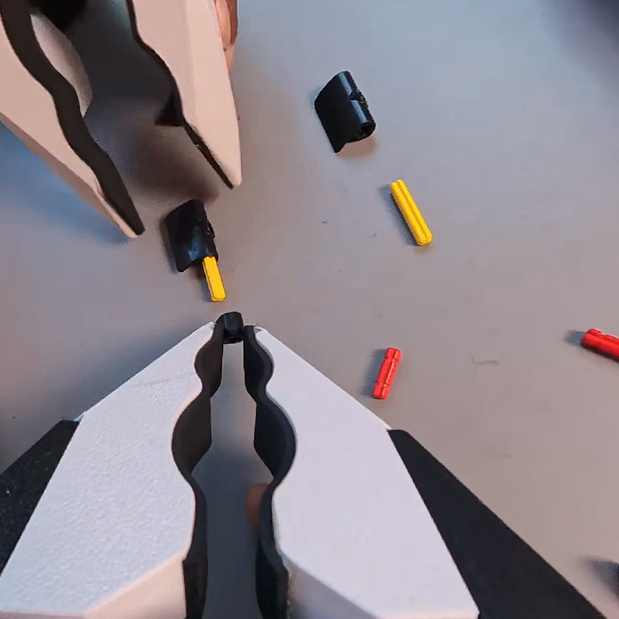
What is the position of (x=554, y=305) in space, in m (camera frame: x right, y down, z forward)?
(0.067, 0.001, 0.156)

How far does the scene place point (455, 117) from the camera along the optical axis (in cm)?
18.4

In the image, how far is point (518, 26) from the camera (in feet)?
0.63

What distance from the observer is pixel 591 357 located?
0.15 m

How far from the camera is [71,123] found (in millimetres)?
160

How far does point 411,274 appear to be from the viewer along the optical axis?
0.548 feet

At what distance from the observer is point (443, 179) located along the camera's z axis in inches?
6.96

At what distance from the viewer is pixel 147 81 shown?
21.9 cm

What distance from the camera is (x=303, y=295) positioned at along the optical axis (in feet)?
0.56

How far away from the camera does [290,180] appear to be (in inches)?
7.39
